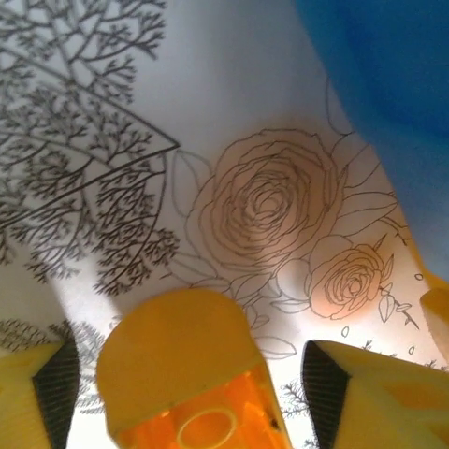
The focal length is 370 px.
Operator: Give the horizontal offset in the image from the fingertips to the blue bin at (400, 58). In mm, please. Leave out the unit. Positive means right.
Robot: 25
